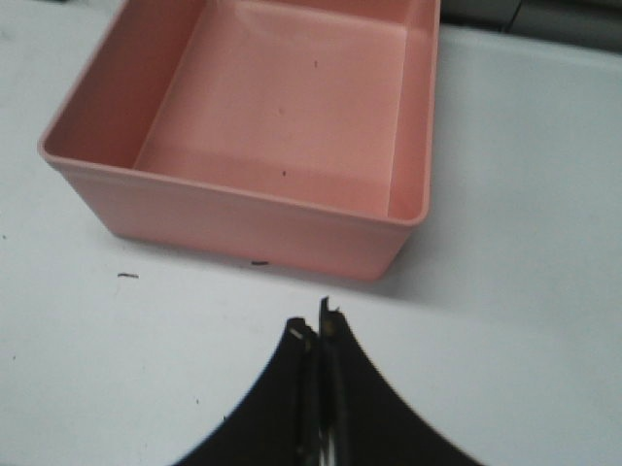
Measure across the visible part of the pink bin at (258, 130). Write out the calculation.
True size ≈ 23.5 cm
Opposite edges: (54, 120), (430, 141)
Size in pixels = √((430 - 54)² + (141 - 120)²) = 377 px
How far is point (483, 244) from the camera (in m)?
0.39
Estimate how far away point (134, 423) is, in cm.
30.3
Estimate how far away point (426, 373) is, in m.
0.33
